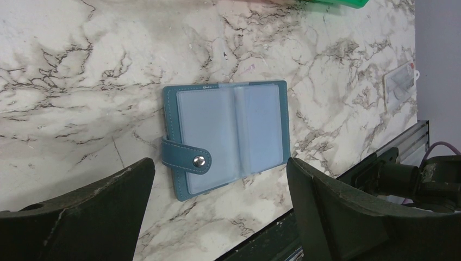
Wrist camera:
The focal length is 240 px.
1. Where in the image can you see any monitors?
I can't tell, because I don't see any monitors.
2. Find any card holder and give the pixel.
<231, 136>
